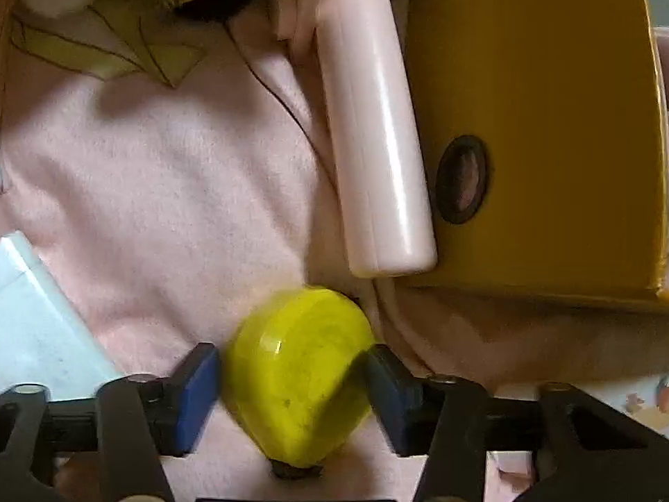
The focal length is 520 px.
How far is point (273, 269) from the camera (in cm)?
14.7
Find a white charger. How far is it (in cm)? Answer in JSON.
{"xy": [1, 312], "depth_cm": 10.7}
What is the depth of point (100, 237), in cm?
13.0
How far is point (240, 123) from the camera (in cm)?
15.0
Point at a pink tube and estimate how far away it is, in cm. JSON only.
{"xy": [379, 164], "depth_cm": 14.1}
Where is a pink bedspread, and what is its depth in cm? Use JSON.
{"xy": [167, 205], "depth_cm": 13.7}
